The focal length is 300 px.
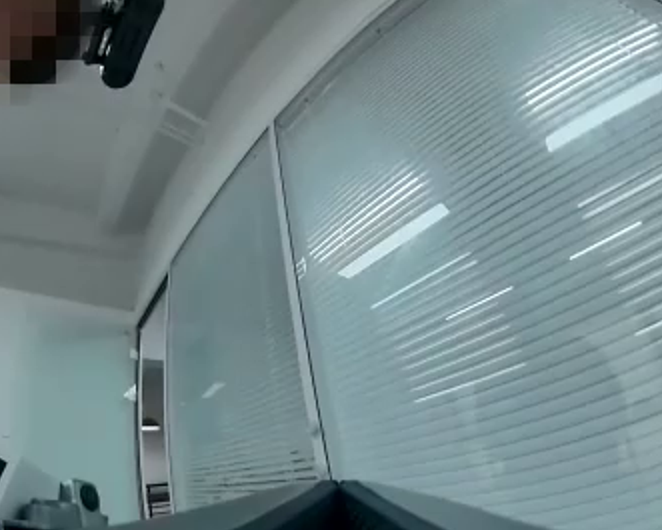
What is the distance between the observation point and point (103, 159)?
83.00 inches

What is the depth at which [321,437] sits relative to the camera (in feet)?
1.842

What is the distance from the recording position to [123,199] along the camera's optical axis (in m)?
2.340

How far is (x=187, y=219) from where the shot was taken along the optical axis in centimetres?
164.3

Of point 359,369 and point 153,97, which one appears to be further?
point 153,97

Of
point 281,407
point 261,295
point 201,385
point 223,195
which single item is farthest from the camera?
point 223,195

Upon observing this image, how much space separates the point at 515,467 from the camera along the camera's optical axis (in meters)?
0.328

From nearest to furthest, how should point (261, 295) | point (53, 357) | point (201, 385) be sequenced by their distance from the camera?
1. point (261, 295)
2. point (201, 385)
3. point (53, 357)

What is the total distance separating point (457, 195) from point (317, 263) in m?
0.364

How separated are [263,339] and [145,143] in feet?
6.725

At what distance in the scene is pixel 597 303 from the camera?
33.6cm

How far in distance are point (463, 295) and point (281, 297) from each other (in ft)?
1.598

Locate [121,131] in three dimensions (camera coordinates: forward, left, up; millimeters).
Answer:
(1943, 1492, 1031)

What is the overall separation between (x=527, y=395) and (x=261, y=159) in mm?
1166

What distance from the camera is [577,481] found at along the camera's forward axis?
26.5 centimetres

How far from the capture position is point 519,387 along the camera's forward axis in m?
0.371

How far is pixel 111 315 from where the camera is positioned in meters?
2.093

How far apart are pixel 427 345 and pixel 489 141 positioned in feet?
1.326

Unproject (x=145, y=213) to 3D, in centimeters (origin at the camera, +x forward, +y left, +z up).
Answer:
(250.9, 163.8, 51.6)

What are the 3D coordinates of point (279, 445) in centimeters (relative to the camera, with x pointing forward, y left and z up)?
(64.7, 13.2, -43.6)

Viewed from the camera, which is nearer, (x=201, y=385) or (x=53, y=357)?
(x=201, y=385)

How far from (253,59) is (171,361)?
1824 millimetres

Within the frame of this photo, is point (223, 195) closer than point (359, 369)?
No
